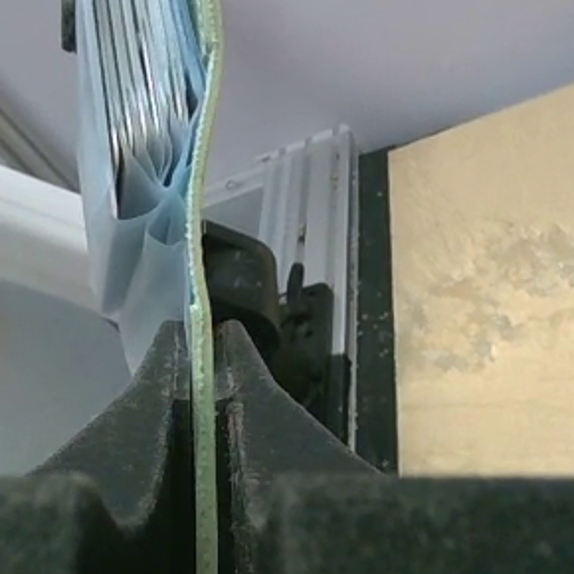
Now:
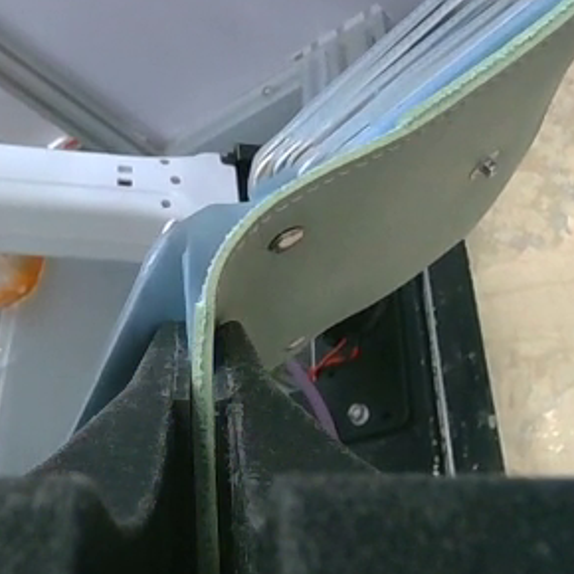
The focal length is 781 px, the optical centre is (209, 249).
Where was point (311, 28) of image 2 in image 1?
[282, 135]
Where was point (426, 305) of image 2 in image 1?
[350, 408]
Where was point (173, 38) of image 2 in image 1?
hidden
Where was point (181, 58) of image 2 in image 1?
hidden
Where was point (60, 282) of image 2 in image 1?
out of view
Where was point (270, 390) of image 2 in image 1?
on the gripper
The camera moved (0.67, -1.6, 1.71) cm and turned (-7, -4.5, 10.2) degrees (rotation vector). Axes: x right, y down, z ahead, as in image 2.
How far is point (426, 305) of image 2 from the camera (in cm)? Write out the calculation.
In image 1: (350, 408)
Lens distortion: small
With the camera's turn undone = (350, 408) rotated by (7, 4.5, -10.2) degrees = (429, 280)
Shift in y = 280 - 305 = -25 px
Pixels from centre = 280 - 249 = 31 px
Depth = (focal length * move down - pixels from centre * move ahead) / shift = (781 * (-1.6) - 31 * 1.71) / (-25) = (-1249.6 - 53.01) / (-25) = -1302.61 / (-25) = 52.1 cm
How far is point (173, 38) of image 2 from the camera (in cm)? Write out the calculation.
In image 1: hidden, so can't triangulate
Depth ~ 74.1 cm
